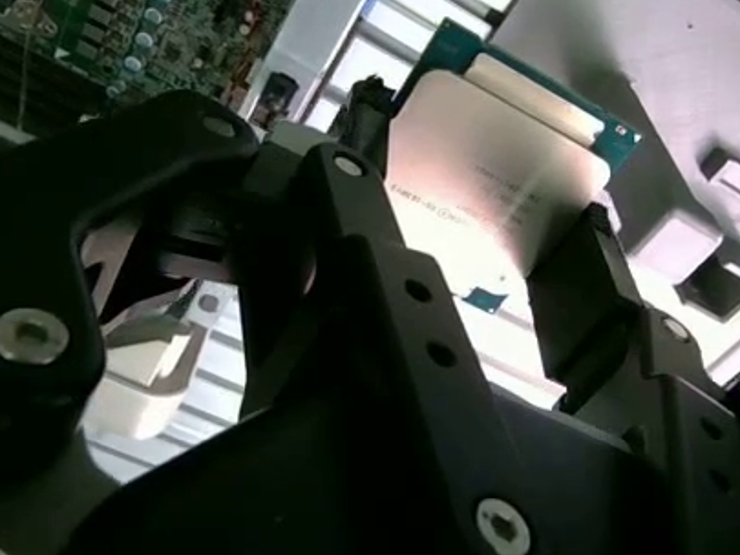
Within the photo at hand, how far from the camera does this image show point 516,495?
0.068 metres

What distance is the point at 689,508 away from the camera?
3.08 inches

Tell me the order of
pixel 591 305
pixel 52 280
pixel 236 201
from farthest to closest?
pixel 591 305 > pixel 236 201 > pixel 52 280

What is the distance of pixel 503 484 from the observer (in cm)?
6.9

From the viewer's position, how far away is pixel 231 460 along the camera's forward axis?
0.069 metres

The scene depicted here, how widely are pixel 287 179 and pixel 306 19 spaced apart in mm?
101

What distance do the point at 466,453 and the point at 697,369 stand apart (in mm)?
60

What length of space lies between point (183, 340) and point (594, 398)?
20.4 centimetres

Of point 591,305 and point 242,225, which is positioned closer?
point 242,225

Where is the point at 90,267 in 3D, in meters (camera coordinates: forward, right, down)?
(0.092, -0.035, -0.001)

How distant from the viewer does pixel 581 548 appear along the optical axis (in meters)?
0.074

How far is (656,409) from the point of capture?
97mm

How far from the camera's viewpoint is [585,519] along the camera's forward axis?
0.255 feet

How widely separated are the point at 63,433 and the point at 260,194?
4.9cm

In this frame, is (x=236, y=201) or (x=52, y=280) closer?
(x=52, y=280)

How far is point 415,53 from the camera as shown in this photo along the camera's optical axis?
14.71 inches

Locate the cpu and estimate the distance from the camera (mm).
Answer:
[501,154], 142 mm

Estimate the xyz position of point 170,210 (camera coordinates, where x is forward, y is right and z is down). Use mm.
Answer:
(104, -28, -10)
